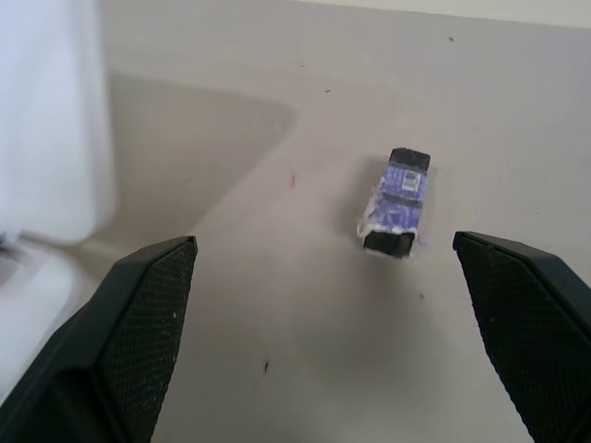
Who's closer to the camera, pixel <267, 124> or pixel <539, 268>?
pixel <539, 268>
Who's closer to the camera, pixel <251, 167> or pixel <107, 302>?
pixel <107, 302>
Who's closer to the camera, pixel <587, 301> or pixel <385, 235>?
pixel <587, 301>
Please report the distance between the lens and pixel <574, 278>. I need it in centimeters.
7.1 centimeters
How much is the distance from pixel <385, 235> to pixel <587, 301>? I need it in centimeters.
6.5 centimeters
